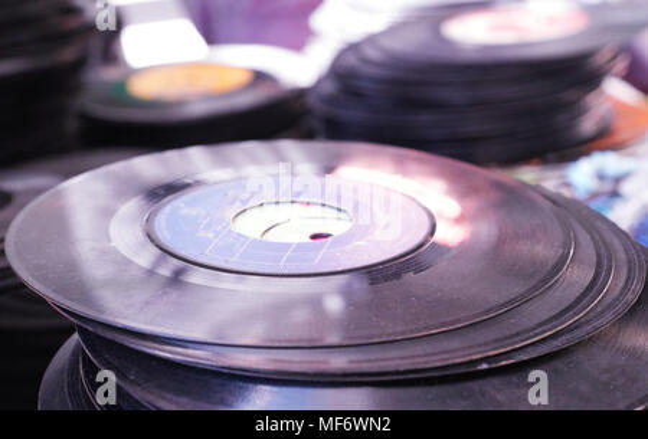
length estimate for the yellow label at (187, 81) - 0.08 m
